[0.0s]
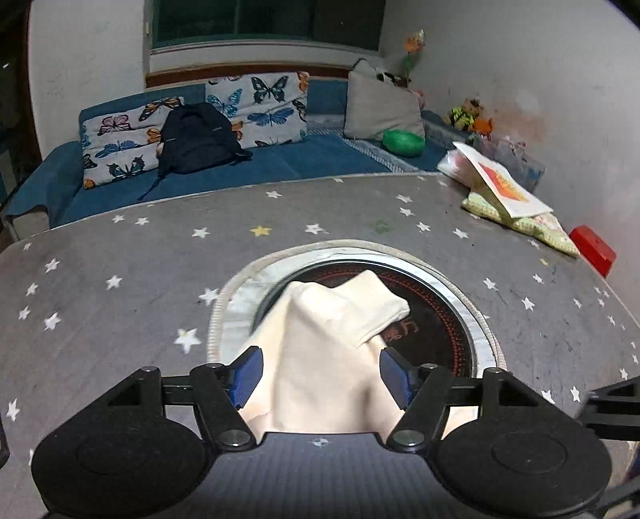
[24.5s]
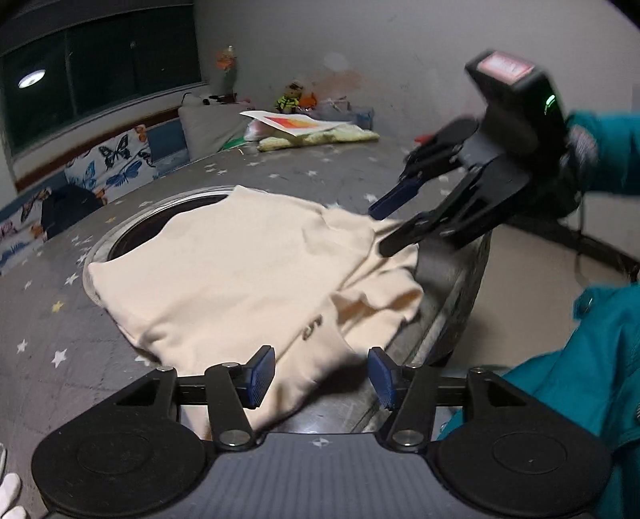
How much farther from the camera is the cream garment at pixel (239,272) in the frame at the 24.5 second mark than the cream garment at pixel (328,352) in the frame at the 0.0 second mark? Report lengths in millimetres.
47
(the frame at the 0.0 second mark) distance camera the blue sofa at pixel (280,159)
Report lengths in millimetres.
1393
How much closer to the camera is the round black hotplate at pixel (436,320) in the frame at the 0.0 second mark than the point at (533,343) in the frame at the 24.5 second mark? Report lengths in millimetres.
668
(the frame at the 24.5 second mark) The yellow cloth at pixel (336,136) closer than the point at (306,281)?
Nope.
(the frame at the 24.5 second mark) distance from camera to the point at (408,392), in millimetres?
85
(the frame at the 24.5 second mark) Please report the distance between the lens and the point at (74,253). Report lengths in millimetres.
377
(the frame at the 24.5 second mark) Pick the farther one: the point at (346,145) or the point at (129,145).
point at (129,145)
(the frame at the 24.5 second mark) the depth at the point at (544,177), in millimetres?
168
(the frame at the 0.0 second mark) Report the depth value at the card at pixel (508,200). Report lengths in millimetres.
527
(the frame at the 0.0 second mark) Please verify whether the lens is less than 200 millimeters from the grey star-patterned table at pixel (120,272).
Nope.
